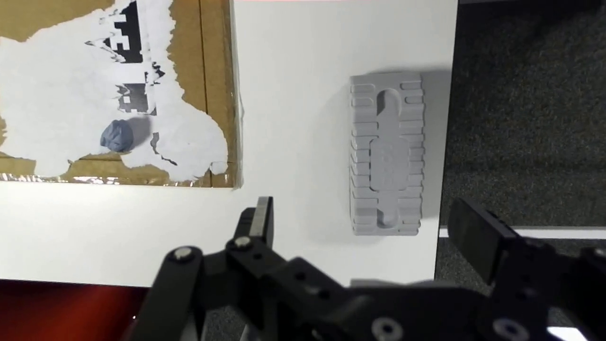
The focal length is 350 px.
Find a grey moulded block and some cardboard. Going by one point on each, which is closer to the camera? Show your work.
Grey moulded block: pixel (388, 107), depth: about 26.3 cm
Cardboard: pixel (200, 44), depth: about 31.3 cm
Depths: 26.3 < 31.3
Closer: grey moulded block
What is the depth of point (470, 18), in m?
1.038
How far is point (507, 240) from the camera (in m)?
0.122
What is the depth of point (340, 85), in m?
0.314
